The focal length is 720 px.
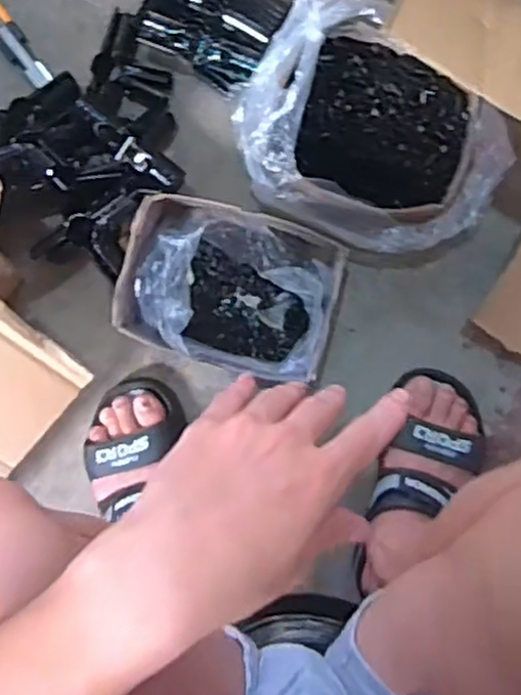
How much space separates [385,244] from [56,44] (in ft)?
1.369

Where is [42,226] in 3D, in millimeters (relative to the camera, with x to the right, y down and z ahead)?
(-241, -135, 783)

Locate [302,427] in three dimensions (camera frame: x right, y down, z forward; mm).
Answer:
(21, 38, 371)

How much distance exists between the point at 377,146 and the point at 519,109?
0.191 meters

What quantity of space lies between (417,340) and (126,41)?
45.4cm

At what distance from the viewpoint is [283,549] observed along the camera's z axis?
34.6 centimetres

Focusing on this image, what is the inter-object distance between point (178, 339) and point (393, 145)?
30.2cm

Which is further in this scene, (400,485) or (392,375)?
(392,375)

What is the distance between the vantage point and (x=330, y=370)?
0.799 m

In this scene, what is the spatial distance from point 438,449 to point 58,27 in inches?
23.82

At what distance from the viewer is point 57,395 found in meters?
0.713

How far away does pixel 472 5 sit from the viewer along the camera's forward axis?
1.942 feet

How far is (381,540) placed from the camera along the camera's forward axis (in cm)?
72.0

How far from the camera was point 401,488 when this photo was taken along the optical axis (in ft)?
2.413

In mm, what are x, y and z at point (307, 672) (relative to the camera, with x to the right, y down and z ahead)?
(35, 246, 591)

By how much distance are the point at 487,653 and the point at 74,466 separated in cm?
49.9

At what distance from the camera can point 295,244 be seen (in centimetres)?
76.8

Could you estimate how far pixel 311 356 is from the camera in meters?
0.718

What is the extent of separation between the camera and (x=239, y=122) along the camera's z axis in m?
0.698
